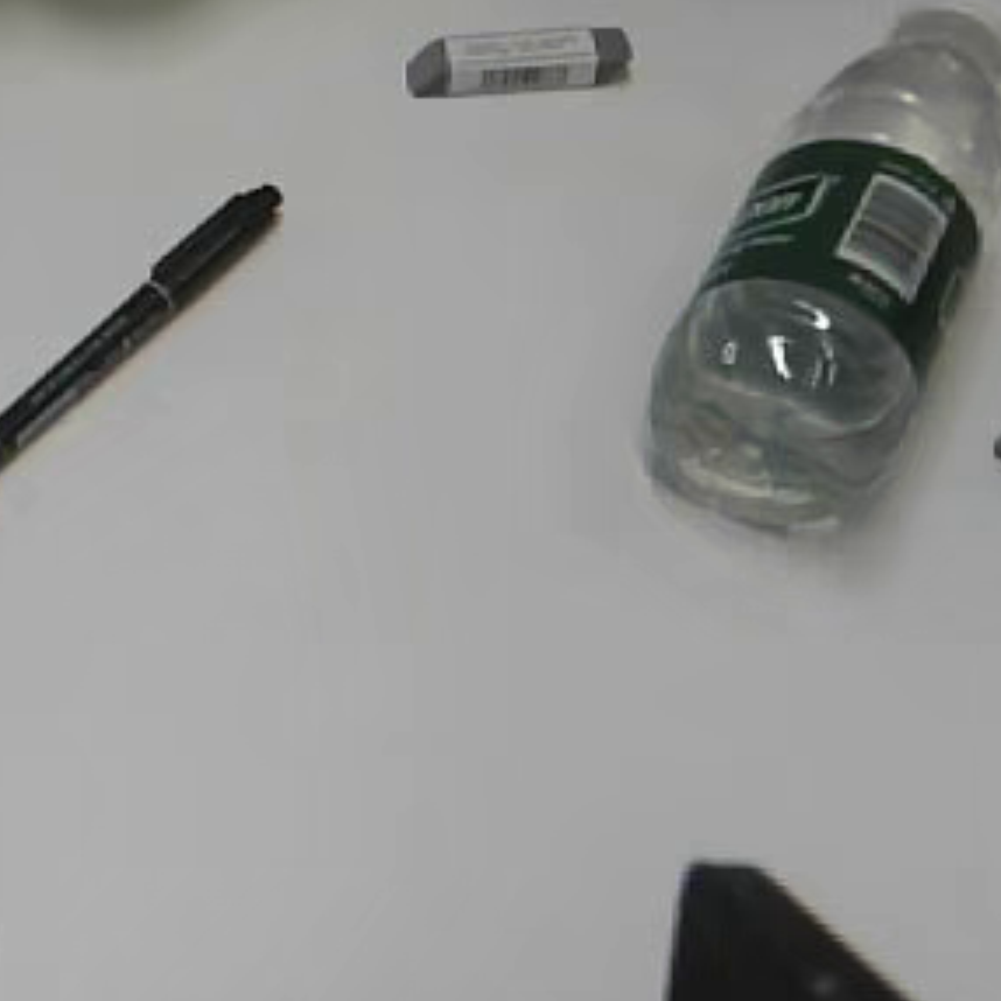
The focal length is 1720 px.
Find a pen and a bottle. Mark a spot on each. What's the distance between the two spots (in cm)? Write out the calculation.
Pen: at (187, 271), depth ≈ 46.0 cm
Bottle: at (792, 369), depth ≈ 39.1 cm
Offset in the image plane ≈ 14.5 cm
Depth offset = 46.0 − 39.1 = 6.9 cm
Total distance = √(offset in the image plane² + depth offset²) = √(14.5² + 6.9²) = 16.1 cm
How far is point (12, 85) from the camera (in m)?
0.51
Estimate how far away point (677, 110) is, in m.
0.51
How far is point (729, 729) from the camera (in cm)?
39.2
